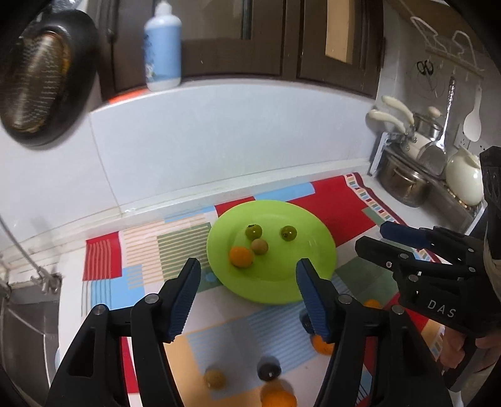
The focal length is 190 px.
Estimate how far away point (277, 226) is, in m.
0.354
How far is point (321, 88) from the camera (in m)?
0.343
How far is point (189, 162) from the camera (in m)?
0.319
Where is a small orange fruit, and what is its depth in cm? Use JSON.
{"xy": [374, 303], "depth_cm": 21.3}
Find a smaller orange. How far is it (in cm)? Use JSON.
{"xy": [240, 256], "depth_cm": 27.5}
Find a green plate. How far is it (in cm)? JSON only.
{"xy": [268, 281], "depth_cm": 26.9}
